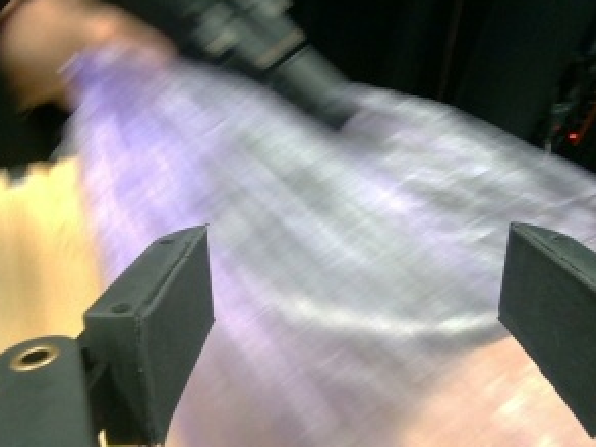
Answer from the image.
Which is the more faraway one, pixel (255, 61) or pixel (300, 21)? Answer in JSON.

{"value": "pixel (300, 21)"}

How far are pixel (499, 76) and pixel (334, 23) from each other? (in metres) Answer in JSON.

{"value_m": 0.6}

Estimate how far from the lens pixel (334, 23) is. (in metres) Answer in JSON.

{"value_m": 1.4}

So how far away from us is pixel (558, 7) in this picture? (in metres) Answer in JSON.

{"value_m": 1.3}

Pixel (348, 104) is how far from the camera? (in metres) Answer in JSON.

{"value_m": 0.2}

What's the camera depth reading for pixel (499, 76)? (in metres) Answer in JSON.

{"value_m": 1.5}

